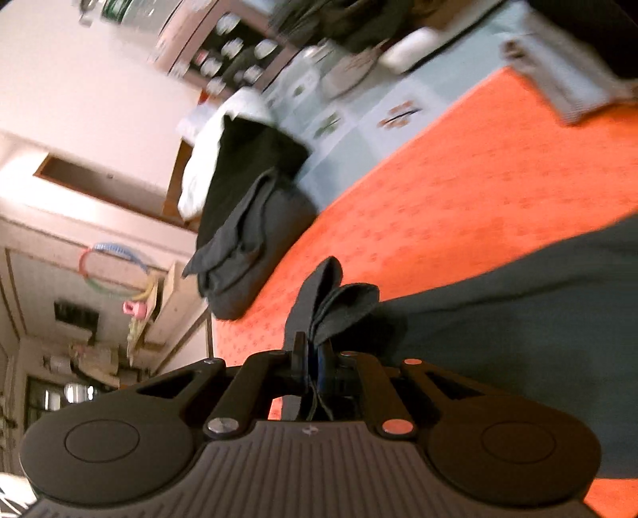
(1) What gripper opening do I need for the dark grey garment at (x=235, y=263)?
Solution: 3.6 inches
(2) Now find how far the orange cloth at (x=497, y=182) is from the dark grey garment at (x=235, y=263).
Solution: 12.5 inches
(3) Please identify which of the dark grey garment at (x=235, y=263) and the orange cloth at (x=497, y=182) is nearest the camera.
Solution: the orange cloth
